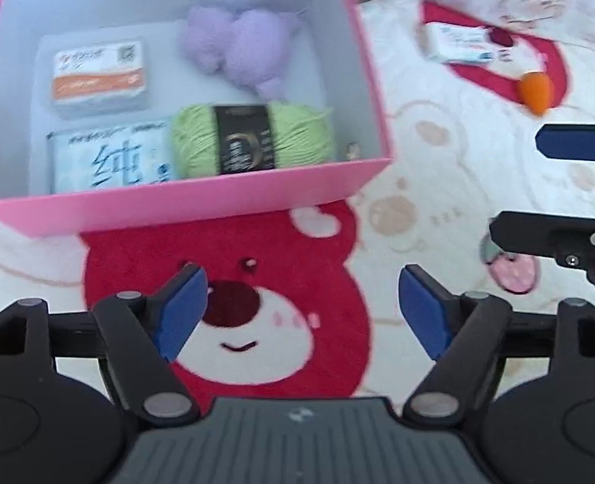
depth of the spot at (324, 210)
39.7 centimetres
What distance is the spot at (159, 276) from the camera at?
35.1 centimetres
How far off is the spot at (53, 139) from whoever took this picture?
34.3 centimetres
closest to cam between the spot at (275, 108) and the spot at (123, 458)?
the spot at (123, 458)
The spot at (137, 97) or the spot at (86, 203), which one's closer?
the spot at (86, 203)
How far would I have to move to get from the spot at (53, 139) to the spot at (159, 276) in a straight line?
14.9 centimetres
